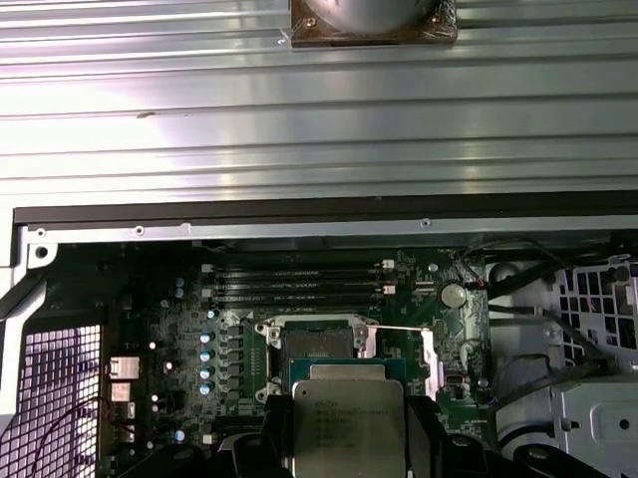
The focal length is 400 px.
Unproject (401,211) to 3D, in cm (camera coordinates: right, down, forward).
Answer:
(4.0, -1.6, 18.8)

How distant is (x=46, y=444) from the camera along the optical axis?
0.243 metres

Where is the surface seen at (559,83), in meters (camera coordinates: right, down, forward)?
(0.229, -0.153, 0.370)

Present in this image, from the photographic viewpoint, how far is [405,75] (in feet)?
1.246

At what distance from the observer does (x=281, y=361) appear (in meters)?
0.325

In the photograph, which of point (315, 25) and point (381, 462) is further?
point (315, 25)

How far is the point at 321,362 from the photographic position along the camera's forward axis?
0.158 metres

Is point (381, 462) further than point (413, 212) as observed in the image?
No

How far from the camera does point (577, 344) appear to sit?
30.8cm

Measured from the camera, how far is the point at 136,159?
383 mm

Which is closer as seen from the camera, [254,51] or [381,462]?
[381,462]

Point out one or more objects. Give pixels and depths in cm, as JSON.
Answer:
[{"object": "cpu", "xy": [343, 423], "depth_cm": 14.8}]

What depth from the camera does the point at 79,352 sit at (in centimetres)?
27.3

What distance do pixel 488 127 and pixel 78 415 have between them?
1.352 ft

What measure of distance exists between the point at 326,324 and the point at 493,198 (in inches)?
7.20

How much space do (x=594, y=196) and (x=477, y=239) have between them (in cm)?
12.0

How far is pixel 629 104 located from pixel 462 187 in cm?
17.5

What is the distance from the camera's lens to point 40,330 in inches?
9.26
